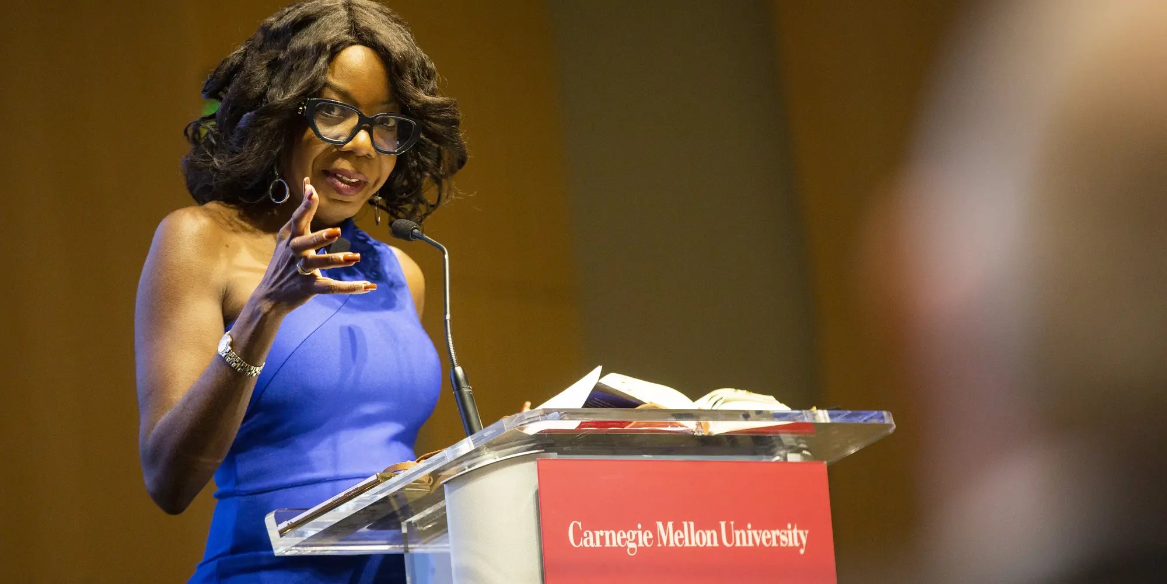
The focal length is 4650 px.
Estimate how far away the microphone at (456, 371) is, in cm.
516.8
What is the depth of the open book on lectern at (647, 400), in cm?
497.5
